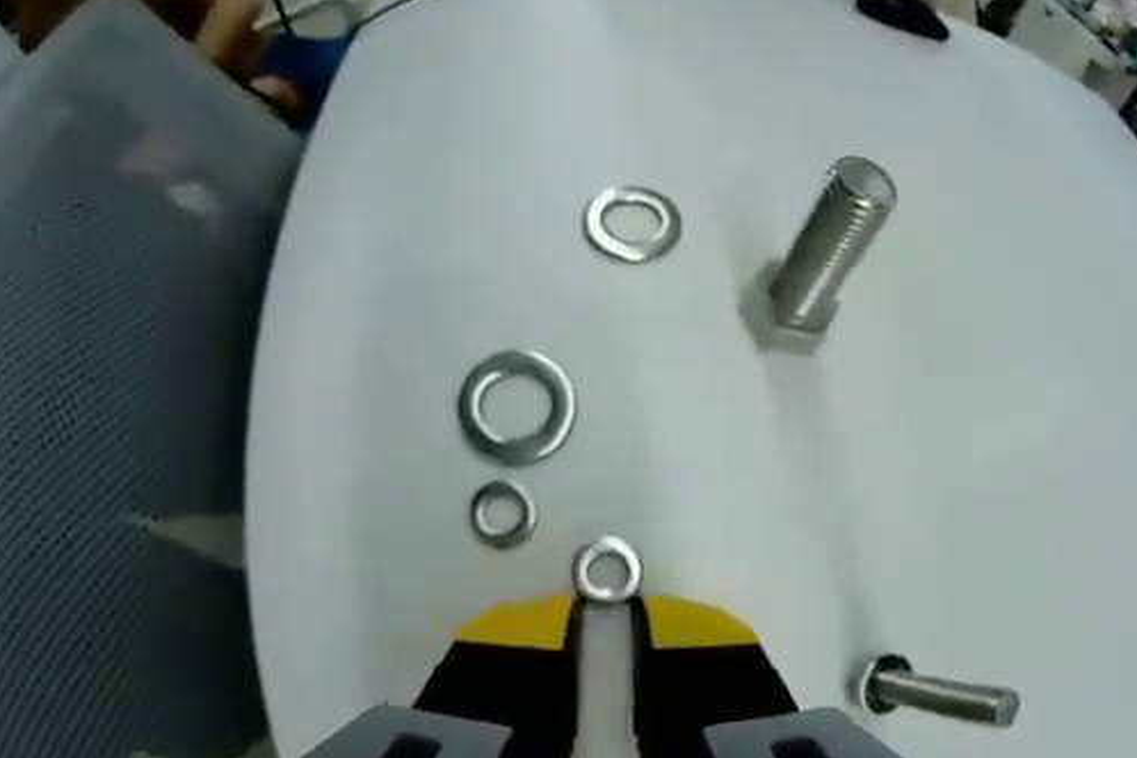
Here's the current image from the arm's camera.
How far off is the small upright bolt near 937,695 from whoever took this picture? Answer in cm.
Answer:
Around 7.8cm.
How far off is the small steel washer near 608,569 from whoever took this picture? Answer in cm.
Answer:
Around 12.6cm.
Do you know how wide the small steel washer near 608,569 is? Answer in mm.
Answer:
Around 18mm.
